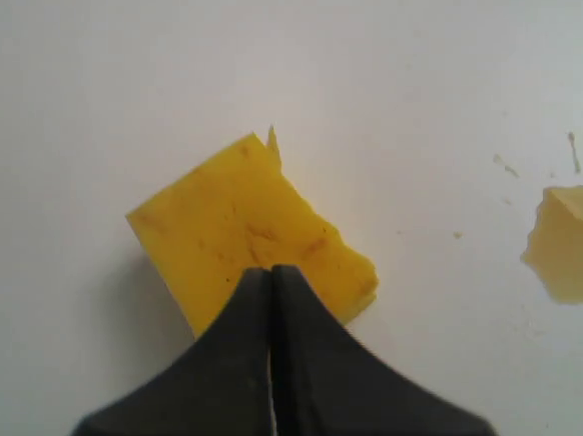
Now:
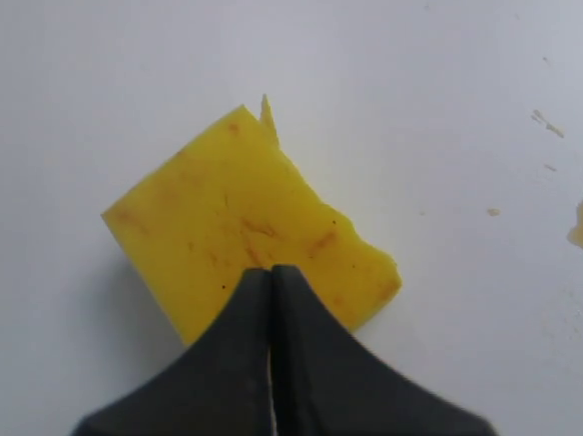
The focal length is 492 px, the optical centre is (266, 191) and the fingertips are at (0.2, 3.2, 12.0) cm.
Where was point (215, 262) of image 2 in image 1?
[222, 259]
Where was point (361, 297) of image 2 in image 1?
[344, 292]
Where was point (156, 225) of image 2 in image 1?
[172, 226]
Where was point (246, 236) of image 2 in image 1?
[249, 239]
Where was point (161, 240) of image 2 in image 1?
[176, 239]
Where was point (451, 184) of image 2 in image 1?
[424, 210]
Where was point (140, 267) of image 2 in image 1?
[156, 261]
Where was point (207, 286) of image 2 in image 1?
[214, 279]
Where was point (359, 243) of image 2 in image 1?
[344, 248]
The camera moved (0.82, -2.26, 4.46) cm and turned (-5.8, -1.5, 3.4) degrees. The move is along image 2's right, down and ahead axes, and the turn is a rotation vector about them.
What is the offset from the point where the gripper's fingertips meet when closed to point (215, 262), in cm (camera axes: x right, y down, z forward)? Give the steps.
Match in image 1: (222, 259)
Lens distortion: small
Without the rotation = (222, 259) rotated by (5.8, 1.5, -3.4) degrees = (238, 211)
Parallax in y = 211 - 262 = -51 px
Pixels from centre = 211 - 191 = 20 px
Depth = (focal length * move down - pixels from centre * move ahead) / parallax = (492 * (-2.26) - 20 * 4.46) / (-51) = (-1111.92 - 89.2) / (-51) = -1201.12 / (-51) = 23.6 cm
Right of the camera = (x - centre x) * depth / focal length = (215 - 266) * 23.6 / 492 = -2.4 cm
Down from the camera = (y - centre y) * depth / focal length = (262 - 191) * 23.6 / 492 = 3.4 cm
Offset = (right, down, depth) - fingertips = (-2.4, 3.4, 23.6) - (0.2, 3.2, 12.0) = (-2.6, 0.2, 11.6) cm
If I closed now, would that point be between the fingertips? no
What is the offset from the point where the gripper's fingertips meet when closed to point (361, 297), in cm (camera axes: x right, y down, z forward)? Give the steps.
Match in image 1: (344, 292)
Lens distortion: small
Without the rotation = (344, 292) rotated by (5.8, 1.5, -3.4) degrees = (360, 236)
Parallax in y = 236 - 297 = -61 px
Pixels from centre = 236 - 191 = 45 px
Depth = (focal length * move down - pixels from centre * move ahead) / parallax = (492 * (-2.26) - 45 * 4.46) / (-61) = (-1111.92 - 200.7) / (-61) = -1312.62 / (-61) = 21.5 cm
Right of the camera = (x - centre x) * depth / focal length = (361 - 266) * 21.5 / 492 = 4.2 cm
Down from the camera = (y - centre y) * depth / focal length = (297 - 191) * 21.5 / 492 = 4.6 cm
Offset = (right, down, depth) - fingertips = (4.2, 4.6, 21.5) - (0.2, 3.2, 12.0) = (4.0, 1.4, 9.5) cm
If I closed now, would that point be between the fingertips? no
